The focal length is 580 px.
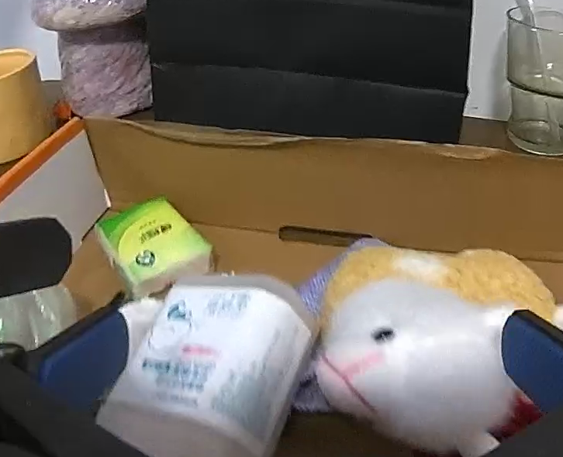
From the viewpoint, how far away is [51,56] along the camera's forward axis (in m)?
0.648

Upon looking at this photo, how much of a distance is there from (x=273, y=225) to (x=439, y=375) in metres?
0.216

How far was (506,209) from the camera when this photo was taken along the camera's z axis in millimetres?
314

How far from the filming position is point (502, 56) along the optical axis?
0.472 meters

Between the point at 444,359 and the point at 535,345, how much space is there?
5.0 cm

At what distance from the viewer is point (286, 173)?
1.116 ft

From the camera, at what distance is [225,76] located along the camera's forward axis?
1.465 ft

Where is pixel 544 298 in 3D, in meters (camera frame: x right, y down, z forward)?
(0.113, 0.032, 0.230)

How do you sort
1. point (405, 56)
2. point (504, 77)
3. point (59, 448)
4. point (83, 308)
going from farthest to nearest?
1. point (504, 77)
2. point (405, 56)
3. point (83, 308)
4. point (59, 448)

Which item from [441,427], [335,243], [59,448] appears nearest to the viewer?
[59,448]

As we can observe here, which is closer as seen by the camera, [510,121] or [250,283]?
[250,283]

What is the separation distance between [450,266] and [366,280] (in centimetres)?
3.9

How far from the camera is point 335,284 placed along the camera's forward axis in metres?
0.237

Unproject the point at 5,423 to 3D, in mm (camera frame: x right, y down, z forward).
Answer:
(-40, 29, 73)

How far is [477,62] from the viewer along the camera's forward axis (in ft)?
1.587

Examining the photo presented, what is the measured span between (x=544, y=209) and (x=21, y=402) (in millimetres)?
301

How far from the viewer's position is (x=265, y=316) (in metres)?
0.212

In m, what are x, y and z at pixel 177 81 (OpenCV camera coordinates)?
(-0.087, -0.120, 0.462)

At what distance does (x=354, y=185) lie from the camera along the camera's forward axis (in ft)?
1.091

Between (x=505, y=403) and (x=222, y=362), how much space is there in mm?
96

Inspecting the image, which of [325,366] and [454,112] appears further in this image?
[454,112]

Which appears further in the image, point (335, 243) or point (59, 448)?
point (335, 243)

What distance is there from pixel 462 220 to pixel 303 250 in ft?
0.320
